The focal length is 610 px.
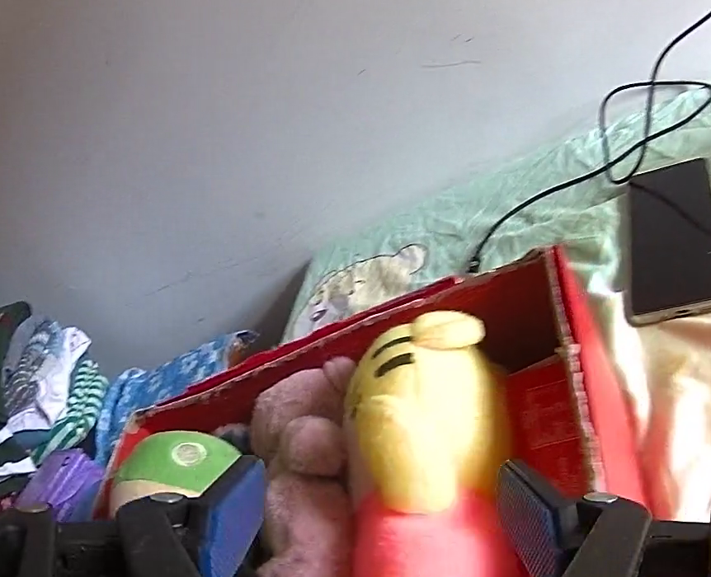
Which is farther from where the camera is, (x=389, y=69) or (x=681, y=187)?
(x=389, y=69)

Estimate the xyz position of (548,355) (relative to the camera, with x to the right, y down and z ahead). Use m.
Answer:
(0.099, 0.034, 0.306)

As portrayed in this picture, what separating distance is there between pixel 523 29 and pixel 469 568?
0.512m

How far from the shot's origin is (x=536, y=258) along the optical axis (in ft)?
0.906

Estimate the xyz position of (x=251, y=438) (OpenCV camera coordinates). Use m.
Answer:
(-0.055, 0.079, 0.318)

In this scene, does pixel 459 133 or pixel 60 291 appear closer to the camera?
pixel 459 133

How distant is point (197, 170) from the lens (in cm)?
70.0

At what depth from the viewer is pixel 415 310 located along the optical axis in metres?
0.304

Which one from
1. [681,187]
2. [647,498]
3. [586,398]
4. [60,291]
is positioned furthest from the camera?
[60,291]

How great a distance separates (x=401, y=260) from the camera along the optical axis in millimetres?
610

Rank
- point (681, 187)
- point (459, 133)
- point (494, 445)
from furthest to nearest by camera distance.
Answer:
point (459, 133) > point (681, 187) > point (494, 445)

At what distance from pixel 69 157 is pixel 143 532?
0.739m

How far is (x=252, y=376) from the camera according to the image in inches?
13.69

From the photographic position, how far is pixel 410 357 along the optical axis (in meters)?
0.247

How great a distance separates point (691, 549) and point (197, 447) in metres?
0.236

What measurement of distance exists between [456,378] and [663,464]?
0.144 meters

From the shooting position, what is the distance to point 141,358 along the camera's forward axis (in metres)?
0.920

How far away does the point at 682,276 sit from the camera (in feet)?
1.218

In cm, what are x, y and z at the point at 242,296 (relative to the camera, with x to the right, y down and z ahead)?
(-15.0, 1.0, 81.3)

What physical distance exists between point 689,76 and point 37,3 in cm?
71.0

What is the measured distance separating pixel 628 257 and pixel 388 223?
12.42 inches

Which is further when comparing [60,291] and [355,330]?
[60,291]

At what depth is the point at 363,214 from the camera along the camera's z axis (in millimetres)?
706
